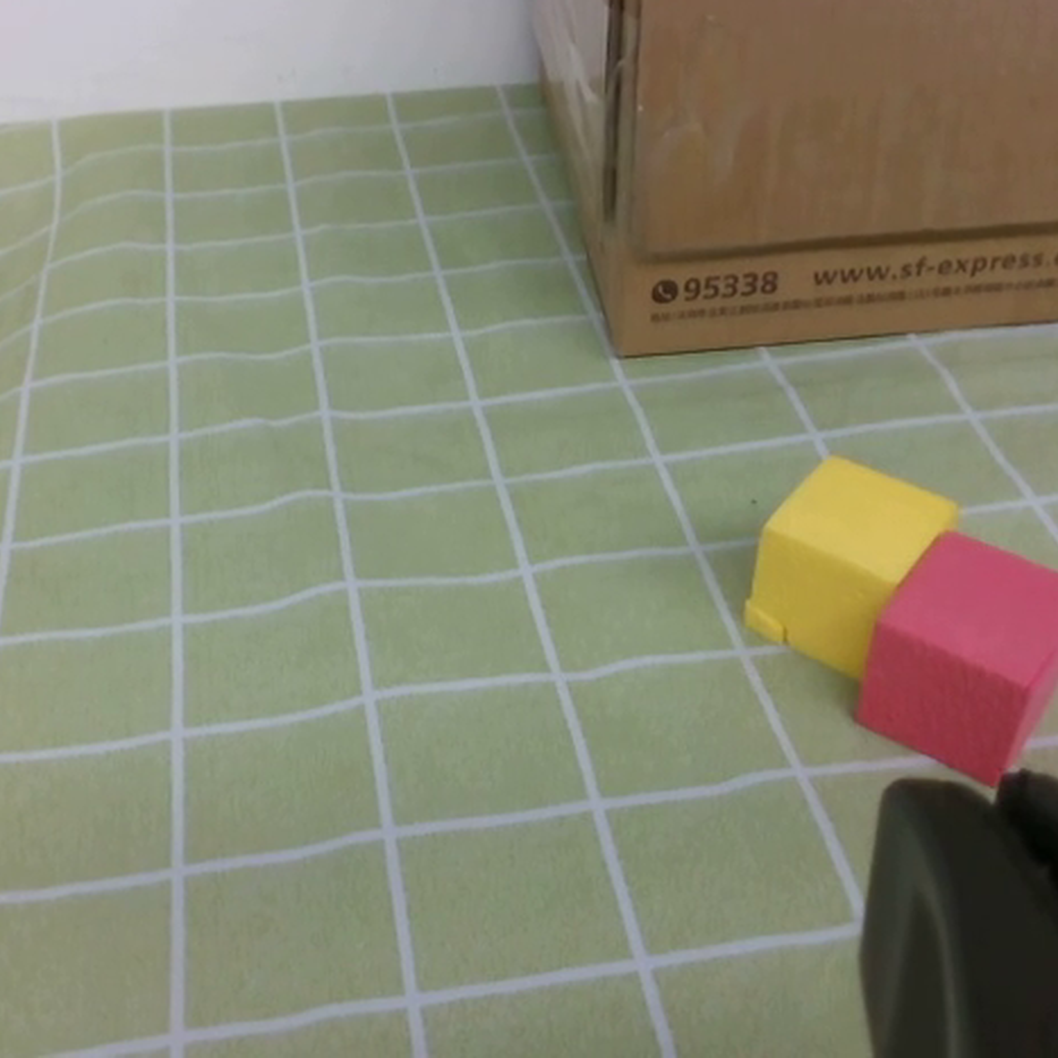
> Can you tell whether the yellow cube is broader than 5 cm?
No
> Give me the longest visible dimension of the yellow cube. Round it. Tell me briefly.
Measured along its longest side, the yellow cube is about 5 cm.
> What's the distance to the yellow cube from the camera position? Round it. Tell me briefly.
The camera is separated from the yellow cube by 33 cm.
